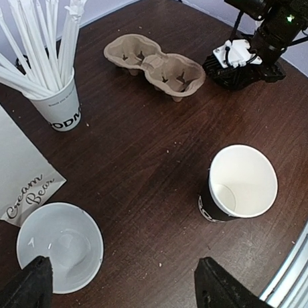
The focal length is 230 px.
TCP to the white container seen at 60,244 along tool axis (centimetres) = 15.6
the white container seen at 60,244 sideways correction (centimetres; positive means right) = -9.1
